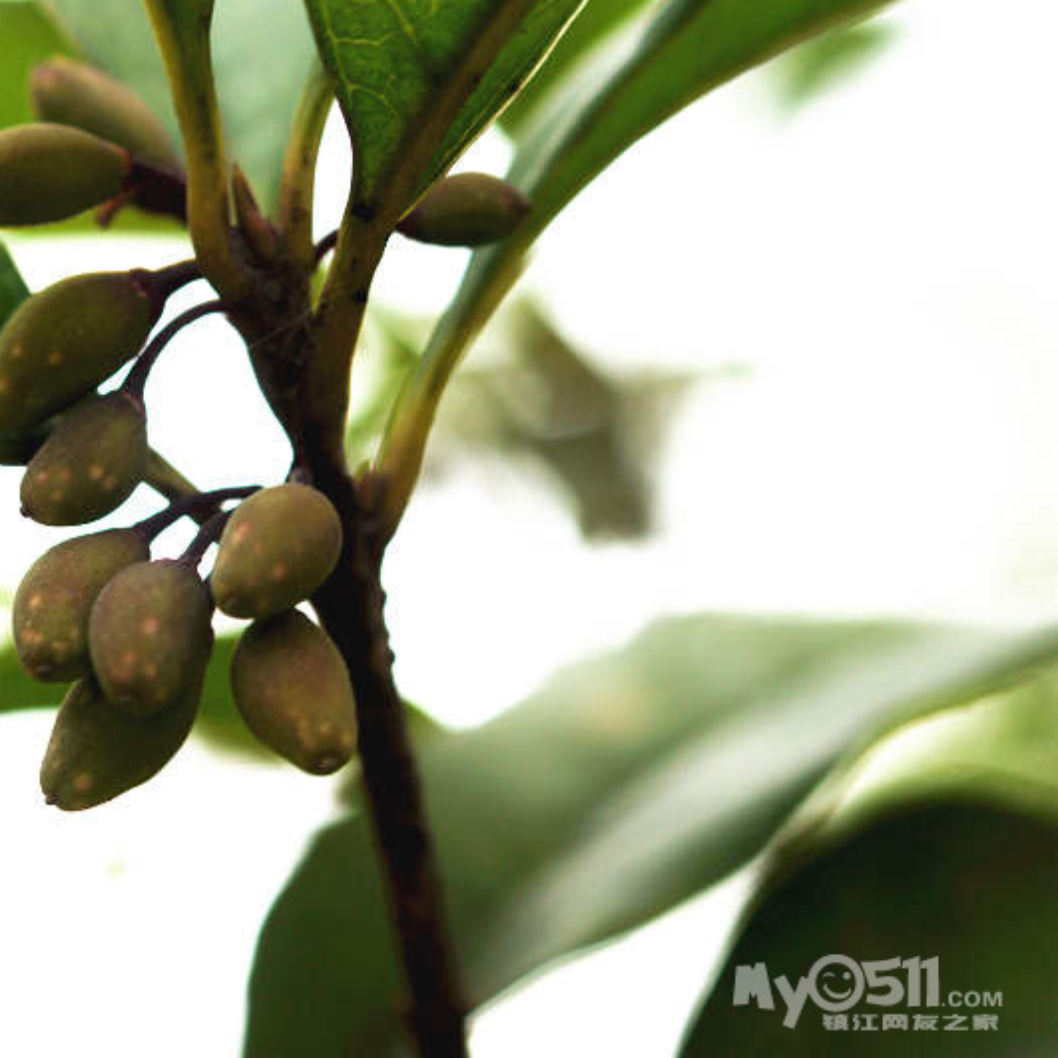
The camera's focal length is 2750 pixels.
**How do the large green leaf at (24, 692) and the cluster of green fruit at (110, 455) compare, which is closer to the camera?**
Looks like the cluster of green fruit.

